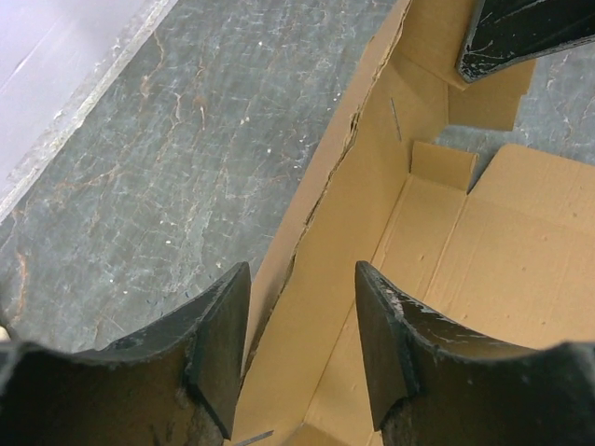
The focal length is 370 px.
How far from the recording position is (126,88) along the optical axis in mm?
488

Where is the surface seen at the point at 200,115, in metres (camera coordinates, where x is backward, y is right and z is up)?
(-0.445, -0.118, 0.132)

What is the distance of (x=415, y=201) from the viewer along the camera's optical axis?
1.161 feet

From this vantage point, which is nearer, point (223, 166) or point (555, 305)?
point (555, 305)

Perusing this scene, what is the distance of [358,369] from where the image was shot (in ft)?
1.070

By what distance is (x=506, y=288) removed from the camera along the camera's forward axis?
315mm

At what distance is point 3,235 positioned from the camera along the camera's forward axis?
46.8cm

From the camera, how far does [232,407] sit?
111 millimetres

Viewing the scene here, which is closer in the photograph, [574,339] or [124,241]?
[574,339]

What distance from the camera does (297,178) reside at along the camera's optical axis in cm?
39.1

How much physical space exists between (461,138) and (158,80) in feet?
1.247

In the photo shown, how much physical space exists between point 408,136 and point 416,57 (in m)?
0.110

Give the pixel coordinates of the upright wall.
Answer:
(344,214)

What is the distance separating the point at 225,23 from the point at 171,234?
28.7 cm

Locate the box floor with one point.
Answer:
[484, 251]

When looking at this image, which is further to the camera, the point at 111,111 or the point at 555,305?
the point at 111,111

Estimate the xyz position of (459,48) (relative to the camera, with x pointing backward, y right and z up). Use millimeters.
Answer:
(-182, 82, 89)

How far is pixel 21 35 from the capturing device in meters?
0.404

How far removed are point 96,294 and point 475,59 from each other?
0.426 metres
